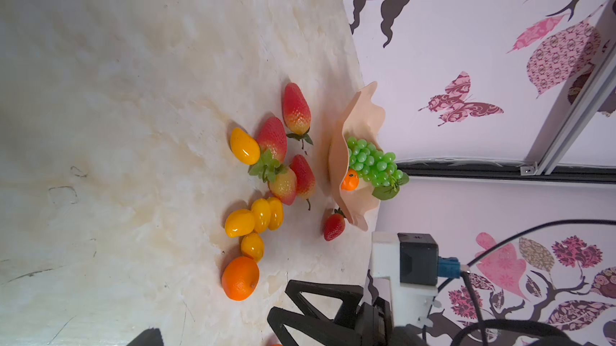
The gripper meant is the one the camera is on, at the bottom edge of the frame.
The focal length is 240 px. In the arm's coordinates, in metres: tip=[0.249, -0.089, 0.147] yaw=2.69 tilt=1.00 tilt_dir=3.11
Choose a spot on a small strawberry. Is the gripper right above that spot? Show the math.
Small strawberry: pixel (298, 165)
Going straight down, the gripper lands at: (118, 270)
Gap right in the image ≈ 0.221 m
Gap up in the image ≈ 0.077 m
Image right, in the arm's axes = (cos(yaw), sin(yaw)) = (cos(2.69), sin(2.69)) = (-0.900, 0.436)
Image up, in the arm's axes = (-sin(yaw), cos(yaw)) = (-0.436, -0.900)
Move = gap right × image right + gap up × image up = 0.221 × (-0.900, 0.436) + 0.077 × (-0.436, -0.900) = (-0.232, 0.027) m
New position = tip + move = (0.249, -0.089) + (-0.232, 0.027) = (0.017, -0.062) m
Distance to move = √((-0.232)² + 0.027²) = 0.234 m
Lined up (within 0.02 m)? 0.234 ≥ 0.02, so no
